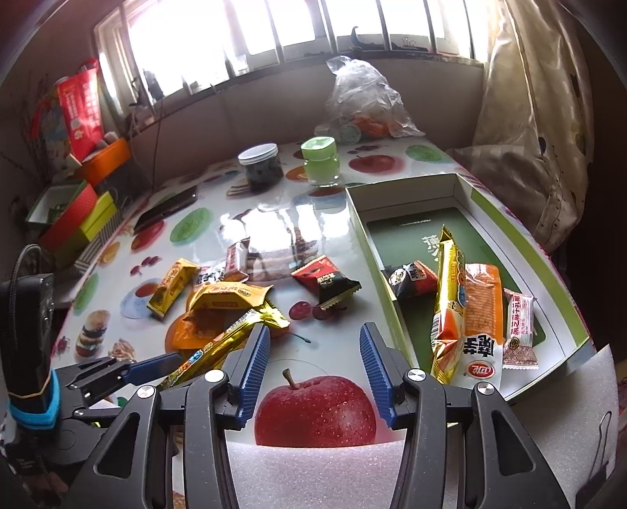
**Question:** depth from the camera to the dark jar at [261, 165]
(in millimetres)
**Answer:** 372 millimetres

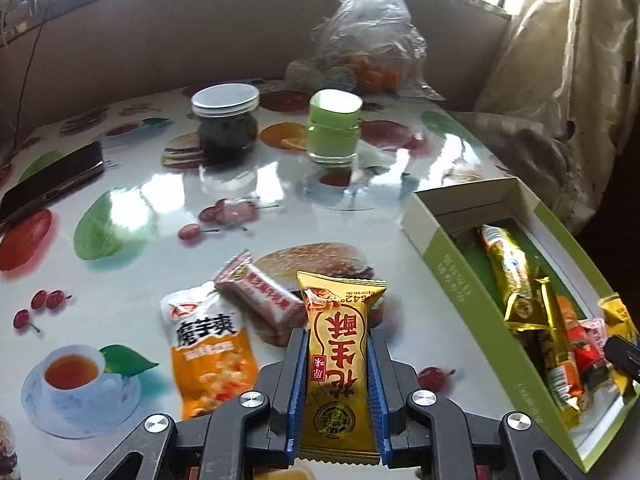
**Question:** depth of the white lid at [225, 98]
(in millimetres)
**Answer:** 270 millimetres

